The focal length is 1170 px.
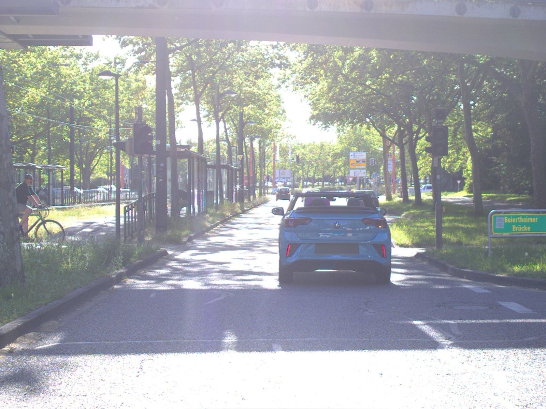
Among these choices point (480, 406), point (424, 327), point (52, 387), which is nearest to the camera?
point (480, 406)

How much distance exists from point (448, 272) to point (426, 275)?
858mm

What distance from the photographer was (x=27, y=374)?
9414 mm

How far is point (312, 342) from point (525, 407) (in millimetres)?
3654

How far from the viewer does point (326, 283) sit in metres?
18.3

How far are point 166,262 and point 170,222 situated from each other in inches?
415

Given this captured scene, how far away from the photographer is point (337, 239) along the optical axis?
57.0 ft

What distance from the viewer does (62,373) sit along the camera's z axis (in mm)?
9447

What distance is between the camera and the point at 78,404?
8057 millimetres

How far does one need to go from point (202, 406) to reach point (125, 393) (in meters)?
0.82

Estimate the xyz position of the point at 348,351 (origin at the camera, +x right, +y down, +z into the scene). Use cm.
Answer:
(68, 131, 1050)

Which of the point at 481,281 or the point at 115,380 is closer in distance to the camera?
the point at 115,380

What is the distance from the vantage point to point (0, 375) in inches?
370

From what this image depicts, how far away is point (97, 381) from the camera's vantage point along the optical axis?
8.96 m

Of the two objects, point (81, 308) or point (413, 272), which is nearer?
point (81, 308)

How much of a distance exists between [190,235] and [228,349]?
20.4m

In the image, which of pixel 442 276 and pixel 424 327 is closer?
pixel 424 327

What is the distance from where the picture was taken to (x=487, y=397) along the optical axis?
8280 mm

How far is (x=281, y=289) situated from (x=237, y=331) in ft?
17.2

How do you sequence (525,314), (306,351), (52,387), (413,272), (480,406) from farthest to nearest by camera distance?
(413,272), (525,314), (306,351), (52,387), (480,406)

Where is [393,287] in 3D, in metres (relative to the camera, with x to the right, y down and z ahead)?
(1.82, 1.24, 17.70)

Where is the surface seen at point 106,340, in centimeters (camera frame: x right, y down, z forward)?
(-162, 132, 1137)

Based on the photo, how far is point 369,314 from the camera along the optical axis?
13.8m
